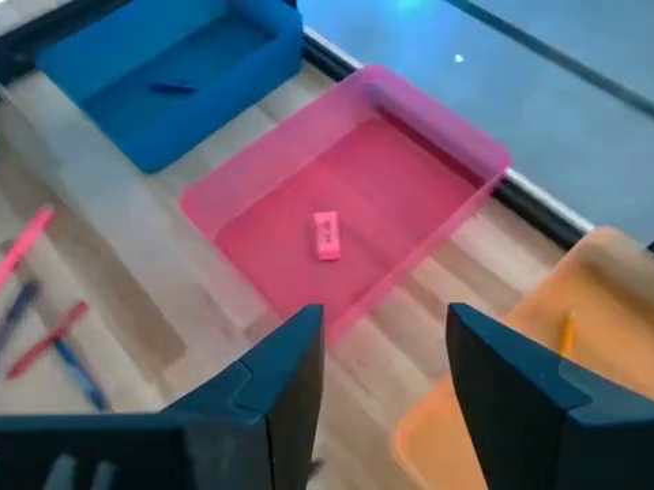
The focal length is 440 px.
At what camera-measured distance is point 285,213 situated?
461mm

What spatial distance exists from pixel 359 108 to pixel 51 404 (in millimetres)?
414

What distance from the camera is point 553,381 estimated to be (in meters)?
0.065

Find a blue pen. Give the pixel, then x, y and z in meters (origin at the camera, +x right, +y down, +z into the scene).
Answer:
(172, 89), at (-0.191, -0.194, 0.557)

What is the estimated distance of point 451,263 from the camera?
420 millimetres

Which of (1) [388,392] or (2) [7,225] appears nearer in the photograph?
(1) [388,392]

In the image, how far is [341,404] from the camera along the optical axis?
1.207 feet

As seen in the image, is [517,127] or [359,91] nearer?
[359,91]

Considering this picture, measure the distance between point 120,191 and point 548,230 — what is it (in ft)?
1.468

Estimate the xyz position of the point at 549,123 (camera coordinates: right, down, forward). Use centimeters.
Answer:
(82.6, -45.2, 158.9)

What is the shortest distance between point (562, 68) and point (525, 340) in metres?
2.007

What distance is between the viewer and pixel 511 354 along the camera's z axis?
0.246 ft

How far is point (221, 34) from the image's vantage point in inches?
23.58

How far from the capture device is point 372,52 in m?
1.840

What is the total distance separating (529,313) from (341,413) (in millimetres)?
189

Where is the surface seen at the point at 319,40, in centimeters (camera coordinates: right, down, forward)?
(-0.9, -26.0, 56.0)

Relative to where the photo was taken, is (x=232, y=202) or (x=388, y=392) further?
(x=232, y=202)

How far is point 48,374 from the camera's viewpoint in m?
0.398
